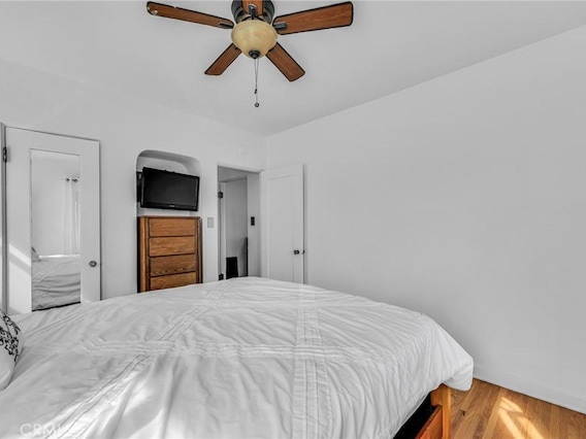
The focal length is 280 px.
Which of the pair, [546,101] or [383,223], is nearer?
[546,101]

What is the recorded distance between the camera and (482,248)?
2.36 m

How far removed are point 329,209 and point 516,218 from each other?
1737 mm

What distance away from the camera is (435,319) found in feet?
8.44

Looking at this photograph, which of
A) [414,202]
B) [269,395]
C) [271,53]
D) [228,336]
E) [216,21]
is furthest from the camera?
[414,202]

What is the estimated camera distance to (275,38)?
1.43 meters

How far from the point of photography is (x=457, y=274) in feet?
8.14

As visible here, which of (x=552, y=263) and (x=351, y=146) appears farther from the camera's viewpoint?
(x=351, y=146)

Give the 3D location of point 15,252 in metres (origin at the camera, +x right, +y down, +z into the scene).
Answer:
(-2.20, 0.27, 2.15)

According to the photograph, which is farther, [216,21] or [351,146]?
[351,146]

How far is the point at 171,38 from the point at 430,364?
2475 mm

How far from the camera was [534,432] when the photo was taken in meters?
1.76

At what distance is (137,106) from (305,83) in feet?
5.63

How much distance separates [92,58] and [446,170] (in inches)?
120

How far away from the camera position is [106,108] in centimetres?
262

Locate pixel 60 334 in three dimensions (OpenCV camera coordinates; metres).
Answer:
(-0.95, 0.47, 1.11)

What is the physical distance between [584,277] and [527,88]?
1403 millimetres

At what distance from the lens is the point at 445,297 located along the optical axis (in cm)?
254

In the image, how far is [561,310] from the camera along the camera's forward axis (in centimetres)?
204

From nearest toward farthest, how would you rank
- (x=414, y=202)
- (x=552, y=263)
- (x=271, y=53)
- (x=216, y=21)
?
(x=216, y=21), (x=271, y=53), (x=552, y=263), (x=414, y=202)

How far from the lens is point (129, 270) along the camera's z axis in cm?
274

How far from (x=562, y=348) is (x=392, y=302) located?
3.97ft

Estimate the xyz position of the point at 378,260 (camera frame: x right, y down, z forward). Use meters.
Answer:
(0.88, 0.43, 2.99)
